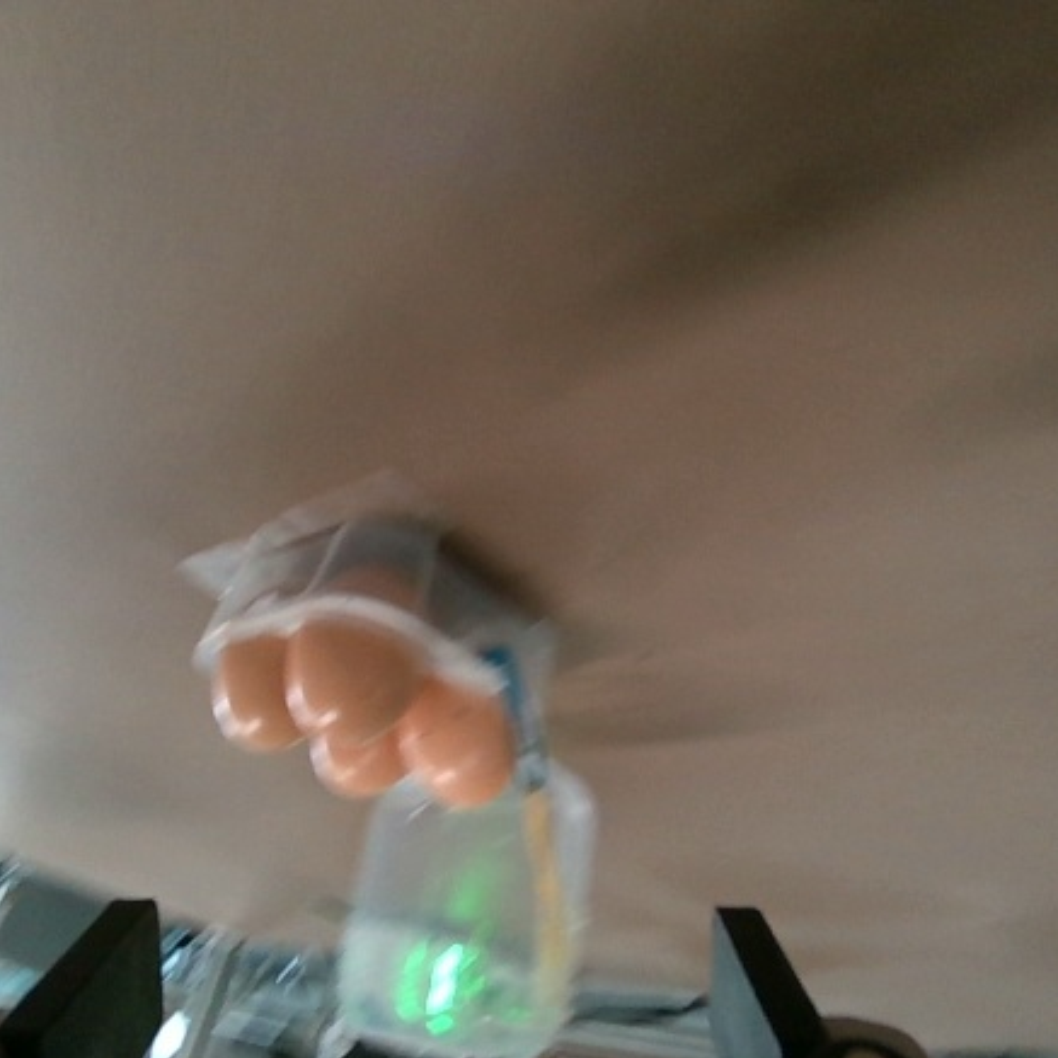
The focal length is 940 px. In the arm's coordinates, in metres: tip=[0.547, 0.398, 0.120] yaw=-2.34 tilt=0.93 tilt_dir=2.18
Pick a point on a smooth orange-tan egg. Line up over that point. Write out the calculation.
Smooth orange-tan egg: at (456, 732)
Spot straight below the gripper: (586, 394)
Error right in the picture ≈ -0.025 m
Error up in the picture ≈ -0.112 m
Picture right, in the arm's axes = (cos(yaw), sin(yaw)) = (cos(-2.34), sin(-2.34)) = (-0.696, -0.718)
Picture up, in the arm's axes = (-sin(yaw), cos(yaw)) = (0.718, -0.696)
Move = error right × picture right + error up × picture up = -0.025 × (-0.696, -0.718) + (-0.112) × (0.718, -0.696) = (-0.063, 0.096) m
Target = tip + move = (0.547, 0.398) + (-0.063, 0.096) = (0.484, 0.494) m
Length of the move = √((-0.063)² + 0.096²) = 0.115 m
Lined up before moving (within 0.02 m)? 0.115 ≥ 0.02, so no
